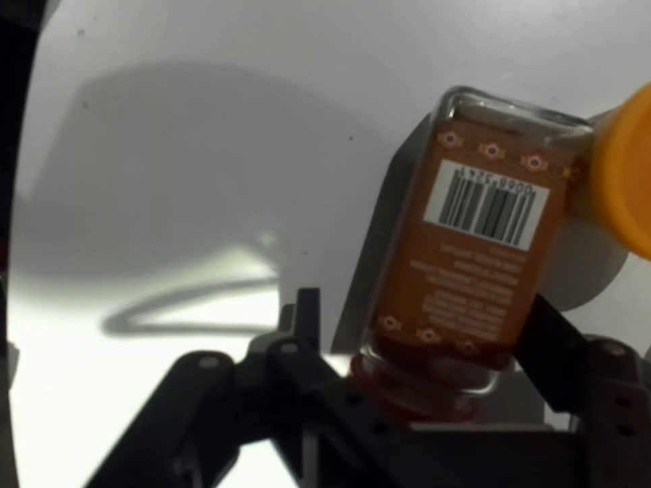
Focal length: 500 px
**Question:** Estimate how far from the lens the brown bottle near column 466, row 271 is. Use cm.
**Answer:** 13.6 cm

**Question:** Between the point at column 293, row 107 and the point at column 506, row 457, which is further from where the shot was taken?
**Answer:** The point at column 293, row 107

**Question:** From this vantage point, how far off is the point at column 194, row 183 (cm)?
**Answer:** 18.2 cm

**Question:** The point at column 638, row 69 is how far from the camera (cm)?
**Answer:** 16.6 cm

